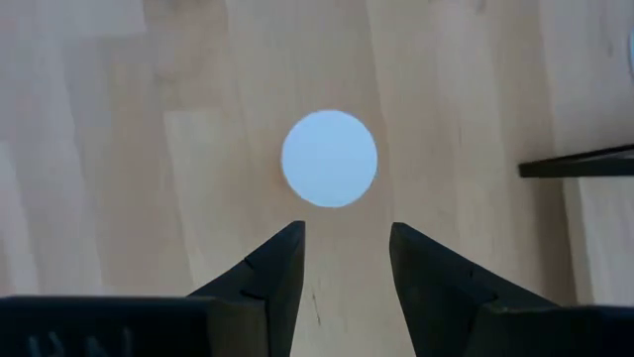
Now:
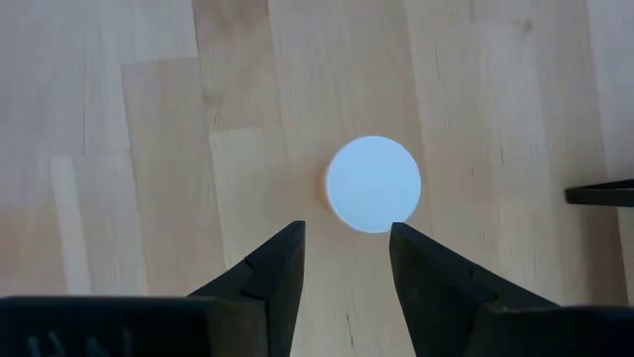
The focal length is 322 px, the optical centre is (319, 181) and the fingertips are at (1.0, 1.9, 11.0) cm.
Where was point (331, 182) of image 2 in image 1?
[286, 157]
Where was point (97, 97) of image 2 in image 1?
[36, 79]
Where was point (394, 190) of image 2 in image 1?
[348, 163]
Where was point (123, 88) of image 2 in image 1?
[65, 68]
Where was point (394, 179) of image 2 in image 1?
[348, 152]
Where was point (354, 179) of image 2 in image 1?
[307, 153]
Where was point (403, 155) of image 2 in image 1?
[359, 128]
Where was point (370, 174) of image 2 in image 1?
[324, 146]
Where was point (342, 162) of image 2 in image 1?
[298, 136]
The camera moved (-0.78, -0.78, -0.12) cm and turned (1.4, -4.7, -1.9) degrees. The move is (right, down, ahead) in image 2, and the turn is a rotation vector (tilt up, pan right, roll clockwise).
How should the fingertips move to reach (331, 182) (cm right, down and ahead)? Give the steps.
In image 1: (286, 157)
Lens distortion: small
Without the rotation = (286, 157) rotated by (-1.4, 4.7, 1.9) degrees = (313, 164)
Disparity in x = 313 - 331 = -18 px
Pixels from centre = 313 - 319 = -6 px
Depth = (focal length * move right - pixels from centre * move ahead) / disparity = (322 * (-0.78) - (-6) * (-0.12)) / (-18) = (-251.16 - 0.72) / (-18) = -251.88 / (-18) = 14.0 cm
Right of the camera = (x - centre x) * depth / focal length = (331 - 319) * 14.0 / 322 = 0.5 cm
Down from the camera = (y - centre y) * depth / focal length = (182 - 181) * 14.0 / 322 = 0.0 cm
Offset = (right, down, depth) - fingertips = (0.5, 0.0, 14.0) - (1.0, 1.9, 11.0) = (-0.5, -1.9, 3.0) cm
Between the fingers? no
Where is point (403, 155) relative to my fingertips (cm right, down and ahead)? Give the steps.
In image 1: (359, 128)
Lens distortion: small
Without the rotation = (359, 128) rotated by (-1.4, 4.7, 1.9) degrees = (388, 137)
Disparity in y = 137 - 155 = -18 px
Pixels from centre = 137 - 181 = -44 px
Depth = (focal length * move down - pixels from centre * move ahead) / disparity = (322 * (-0.78) - (-44) * (-0.12)) / (-18) = (-251.16 - 5.28) / (-18) = -256.44 / (-18) = 14.2 cm
Right of the camera = (x - centre x) * depth / focal length = (403 - 319) * 14.2 / 322 = 3.7 cm
Down from the camera = (y - centre y) * depth / focal length = (155 - 181) * 14.2 / 322 = -1.1 cm
Offset = (right, down, depth) - fingertips = (3.7, -1.1, 14.2) - (1.0, 1.9, 11.0) = (2.7, -3.0, 3.2) cm
Between the fingers? no
